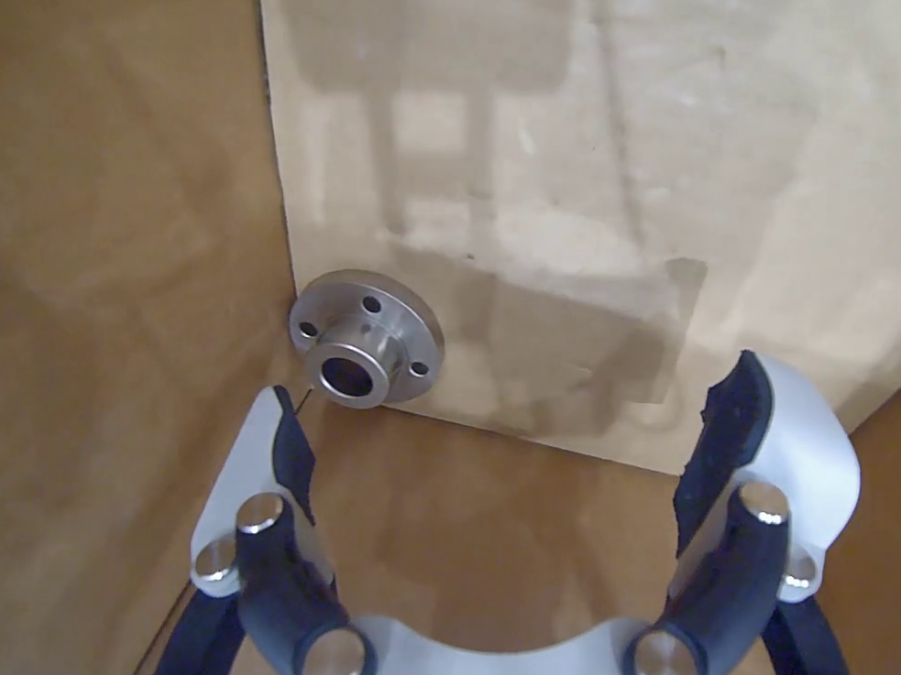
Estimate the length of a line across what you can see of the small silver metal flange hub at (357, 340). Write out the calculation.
Real size ≈ 4.8 cm
Edges: (305, 364), (430, 309)
Size in the image = √((430 − 305)² + (364 − 309)²) = 137 px
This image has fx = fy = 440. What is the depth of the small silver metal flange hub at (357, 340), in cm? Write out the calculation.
Distance = focal length × real size / size in the image = 440 × 4.8 / 137 = 15.4 cm
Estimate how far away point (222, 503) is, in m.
0.087
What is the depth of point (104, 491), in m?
0.098
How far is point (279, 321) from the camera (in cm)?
15.6
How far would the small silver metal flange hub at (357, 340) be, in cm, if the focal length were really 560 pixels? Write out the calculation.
Distance = focal length × real size / size in the image = 560 × 4.8 / 137 = 19.6 cm
